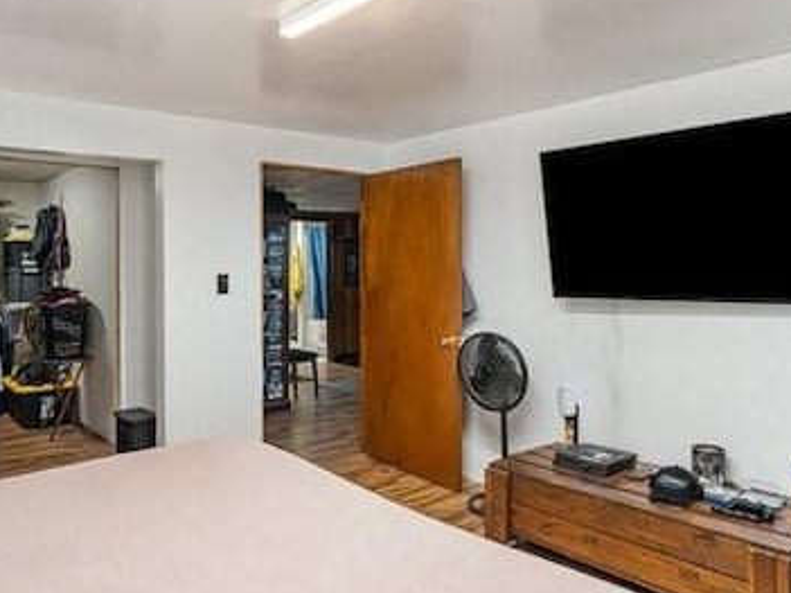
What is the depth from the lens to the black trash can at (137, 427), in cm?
394.9
